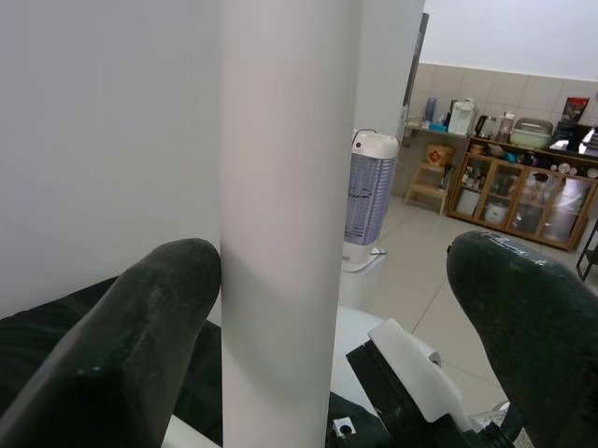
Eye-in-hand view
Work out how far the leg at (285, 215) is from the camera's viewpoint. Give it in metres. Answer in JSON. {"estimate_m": 0.089}
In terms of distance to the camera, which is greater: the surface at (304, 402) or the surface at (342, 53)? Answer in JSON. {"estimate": "surface at (304, 402)"}
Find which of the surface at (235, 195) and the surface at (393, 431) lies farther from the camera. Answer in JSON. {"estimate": "surface at (393, 431)"}
